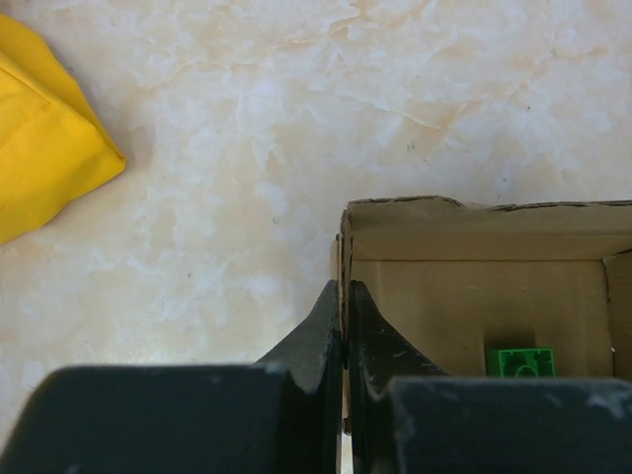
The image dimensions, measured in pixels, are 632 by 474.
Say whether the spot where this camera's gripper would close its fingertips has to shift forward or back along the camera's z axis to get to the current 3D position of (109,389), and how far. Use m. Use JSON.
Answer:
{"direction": "back", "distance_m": 0.115}

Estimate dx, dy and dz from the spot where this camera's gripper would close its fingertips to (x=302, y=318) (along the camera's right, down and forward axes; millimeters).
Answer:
(-19, 31, 118)

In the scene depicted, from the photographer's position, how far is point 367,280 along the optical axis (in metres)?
0.265

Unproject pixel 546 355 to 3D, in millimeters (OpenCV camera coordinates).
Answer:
(137, 71, 243)

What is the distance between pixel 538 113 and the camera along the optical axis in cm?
28.0

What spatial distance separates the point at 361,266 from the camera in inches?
10.50

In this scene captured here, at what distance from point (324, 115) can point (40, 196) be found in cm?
17.3

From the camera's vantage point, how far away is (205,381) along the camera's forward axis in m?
0.034

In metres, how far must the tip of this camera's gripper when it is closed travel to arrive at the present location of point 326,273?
0.121

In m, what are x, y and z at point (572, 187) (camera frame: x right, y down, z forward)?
(0.172, -0.033, 0.272)

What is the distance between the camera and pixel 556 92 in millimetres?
282

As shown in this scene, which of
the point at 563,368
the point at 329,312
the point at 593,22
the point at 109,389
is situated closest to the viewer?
the point at 109,389

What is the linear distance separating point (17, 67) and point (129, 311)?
15.1 cm

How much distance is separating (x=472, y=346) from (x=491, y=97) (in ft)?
0.546

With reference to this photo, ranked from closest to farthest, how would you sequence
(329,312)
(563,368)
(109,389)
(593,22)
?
(109,389)
(329,312)
(563,368)
(593,22)

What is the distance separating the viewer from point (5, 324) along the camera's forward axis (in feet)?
0.890

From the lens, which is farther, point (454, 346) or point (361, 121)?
point (361, 121)

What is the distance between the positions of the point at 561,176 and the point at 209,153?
0.766 feet

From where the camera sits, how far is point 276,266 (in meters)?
0.271

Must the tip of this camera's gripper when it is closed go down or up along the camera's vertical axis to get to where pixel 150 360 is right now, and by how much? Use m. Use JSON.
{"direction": "down", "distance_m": 0.056}

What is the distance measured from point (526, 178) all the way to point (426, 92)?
0.291ft

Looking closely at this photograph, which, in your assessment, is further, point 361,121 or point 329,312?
point 361,121

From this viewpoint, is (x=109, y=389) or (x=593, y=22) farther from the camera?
(x=593, y=22)

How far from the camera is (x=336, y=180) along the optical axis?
27.8 centimetres

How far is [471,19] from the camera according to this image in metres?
0.290

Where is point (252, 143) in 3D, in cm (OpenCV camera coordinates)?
(-4.1, -6.1, 28.2)

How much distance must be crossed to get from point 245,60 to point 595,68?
0.243 m
